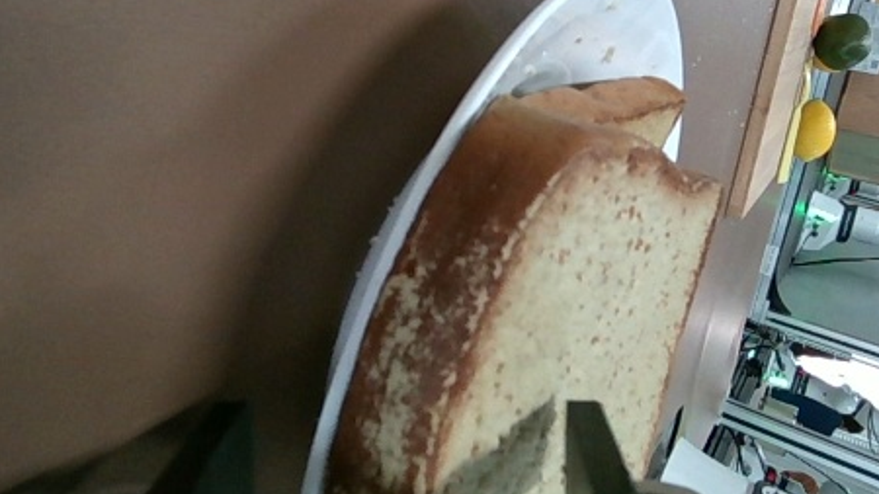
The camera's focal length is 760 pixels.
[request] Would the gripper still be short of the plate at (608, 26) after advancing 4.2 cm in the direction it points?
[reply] Yes.
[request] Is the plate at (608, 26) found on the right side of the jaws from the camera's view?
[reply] Yes.
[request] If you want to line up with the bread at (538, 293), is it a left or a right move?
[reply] right
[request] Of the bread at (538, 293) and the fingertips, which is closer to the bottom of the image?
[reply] The fingertips.
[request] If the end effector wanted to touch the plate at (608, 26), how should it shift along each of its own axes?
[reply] Right by 5.3 cm, up by 9.2 cm, forward by 5.6 cm.
